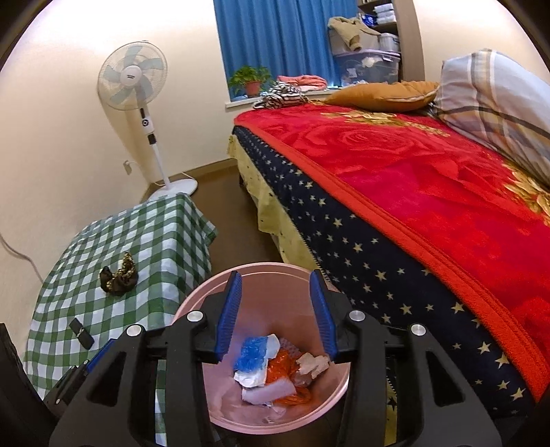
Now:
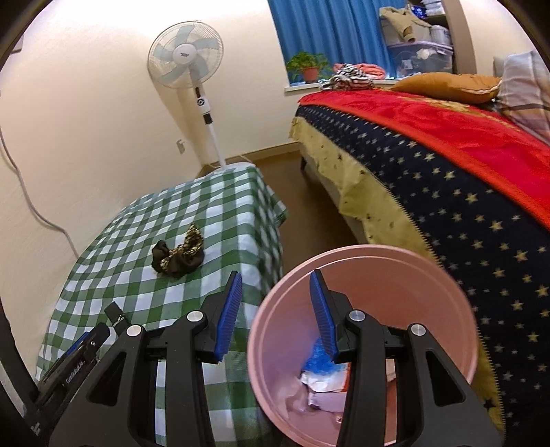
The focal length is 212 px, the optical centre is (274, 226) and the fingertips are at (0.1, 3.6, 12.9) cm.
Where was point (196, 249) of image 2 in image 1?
[130, 272]
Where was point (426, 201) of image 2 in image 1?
[308, 224]
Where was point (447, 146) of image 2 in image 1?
[325, 173]
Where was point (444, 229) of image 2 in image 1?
[323, 248]
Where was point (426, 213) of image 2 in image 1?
[310, 233]
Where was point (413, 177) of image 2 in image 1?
[298, 202]
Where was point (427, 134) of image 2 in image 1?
[313, 162]
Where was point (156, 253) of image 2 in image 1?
[102, 277]
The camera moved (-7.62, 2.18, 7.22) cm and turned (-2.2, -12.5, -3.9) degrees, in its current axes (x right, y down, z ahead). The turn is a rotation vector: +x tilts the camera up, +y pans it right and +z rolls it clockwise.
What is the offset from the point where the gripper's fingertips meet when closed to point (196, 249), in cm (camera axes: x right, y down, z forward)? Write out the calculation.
Match in image 1: (130, 272)
Lens distortion: too large to triangulate
Depth by eye ~ 28.1 cm
Right of the camera ~ -11.0 cm
Down from the camera ~ 3.2 cm
From the fingertips = (right, down, depth) - fingertips = (-11.0, 3.2, 28.1) - (0.1, 3.6, 12.9) = (-11.1, -0.4, 15.2) cm
Between the fingers? no
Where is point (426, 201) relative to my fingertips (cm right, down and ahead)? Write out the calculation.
Match in image 1: (308, 224)
Lens distortion: too large to triangulate
Depth by eye ~ 21.6 cm
Right of the camera ~ 19.2 cm
Down from the camera ~ -3.1 cm
From the fingertips = (right, down, depth) - fingertips = (19.2, -3.1, 21.6) - (0.1, 3.6, 12.9) = (19.1, -6.7, 8.7) cm
Between the fingers? no
